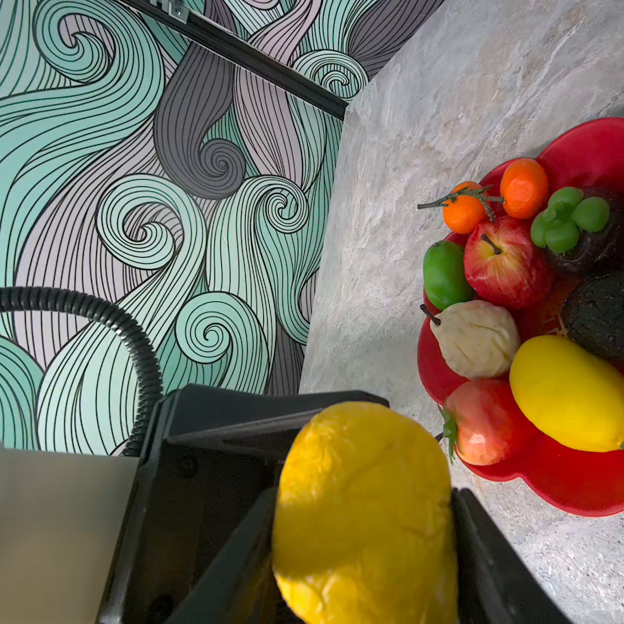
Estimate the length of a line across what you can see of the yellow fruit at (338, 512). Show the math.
Actual span ≈ 4.0 cm
Edges: (275, 512), (452, 512)
Span in pixels = 452 − 275 = 177 px
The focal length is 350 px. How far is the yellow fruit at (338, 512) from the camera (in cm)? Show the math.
Distance from the camera = focal length × actual span / span in pixels = 350 × 4.0 / 177 = 7.9 cm
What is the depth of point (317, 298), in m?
0.751
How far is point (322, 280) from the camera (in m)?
0.747
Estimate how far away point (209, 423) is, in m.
0.122
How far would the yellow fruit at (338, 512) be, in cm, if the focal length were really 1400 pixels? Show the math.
Distance from the camera = focal length × actual span / span in pixels = 1400 × 4.0 / 177 = 31.6 cm
